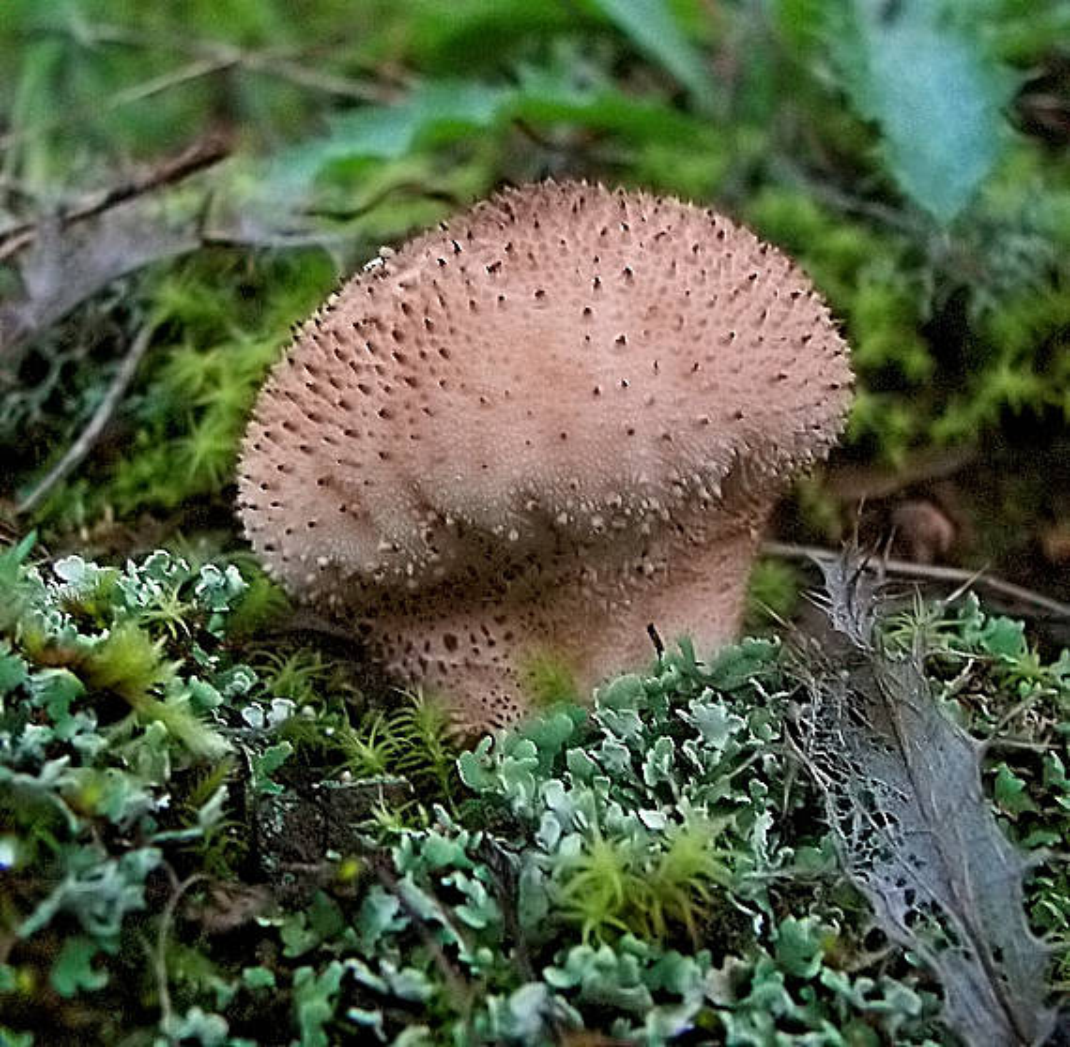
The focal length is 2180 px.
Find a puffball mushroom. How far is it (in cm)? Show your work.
Location: (545, 436)
Edge pixels: (269, 565), (821, 306)
Size in the image = sqrt((821 - 269)^2 + (565 - 306)^2) = 610 px
Real size: about 3.9 cm
Depth = focal length * real size / size in the image = 2180 * 3.9 / 610 = 13.9 cm
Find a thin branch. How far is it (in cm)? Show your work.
Location: (94, 421)
Edge pixels: (30, 511), (152, 327)
Size in the image = sqrt((152 - 30)^2 + (511 - 327)^2) = 221 px
Real size: about 1.8 cm
Depth = focal length * real size / size in the image = 2180 * 1.8 / 221 = 17.8 cm
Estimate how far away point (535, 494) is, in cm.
13.6
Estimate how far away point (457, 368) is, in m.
0.136
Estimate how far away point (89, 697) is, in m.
0.129
